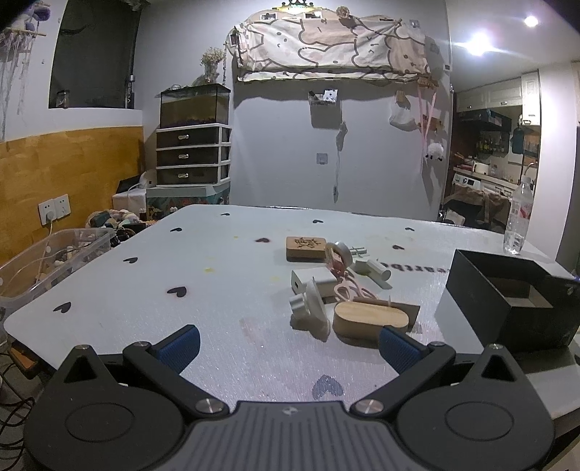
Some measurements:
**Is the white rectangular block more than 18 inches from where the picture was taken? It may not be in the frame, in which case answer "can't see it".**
Nope

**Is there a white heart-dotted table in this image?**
Yep

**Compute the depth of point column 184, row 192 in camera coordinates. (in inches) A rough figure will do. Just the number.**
43

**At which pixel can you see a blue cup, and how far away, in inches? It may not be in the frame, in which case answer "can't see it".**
can't see it

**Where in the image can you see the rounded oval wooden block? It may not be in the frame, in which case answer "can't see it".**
column 368, row 319

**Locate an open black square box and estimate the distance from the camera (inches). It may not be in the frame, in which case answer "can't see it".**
column 508, row 308, 9 inches

